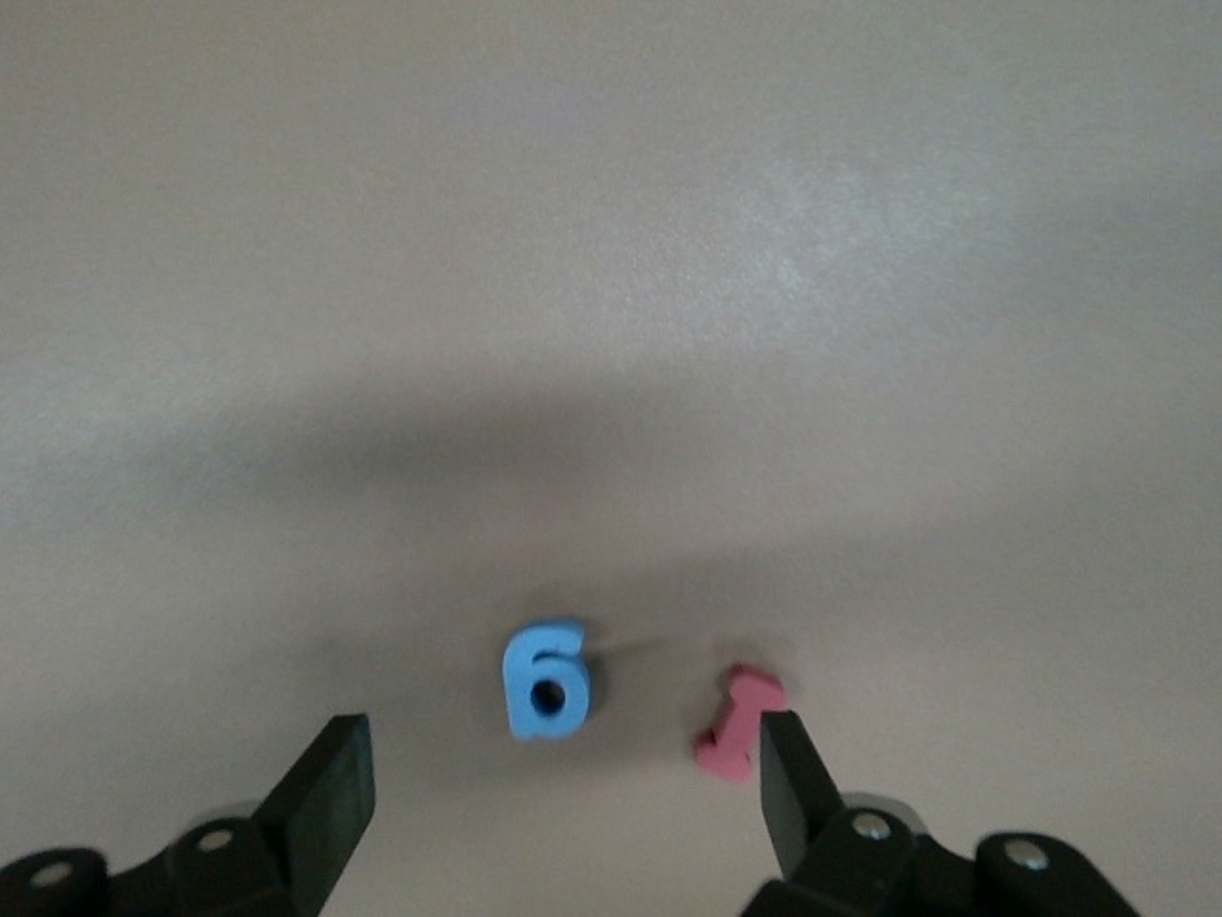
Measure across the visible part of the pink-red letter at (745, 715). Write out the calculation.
Physical span ≈ 3.5 cm
Edges: (716, 777), (765, 673)
Span in pixels = sqrt((765 - 716)^2 + (777 - 673)^2) = 115 px
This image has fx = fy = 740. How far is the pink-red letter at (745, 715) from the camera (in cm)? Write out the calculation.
Distance = focal length * physical span / span in pixels = 740 * 3.5 / 115 = 22.5 cm
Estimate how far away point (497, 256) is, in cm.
20.2
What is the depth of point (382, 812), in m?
0.23
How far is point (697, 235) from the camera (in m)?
0.20
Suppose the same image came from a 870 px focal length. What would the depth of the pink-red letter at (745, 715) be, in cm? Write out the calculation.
Distance = focal length * physical span / span in pixels = 870 * 3.5 / 115 = 26.5 cm
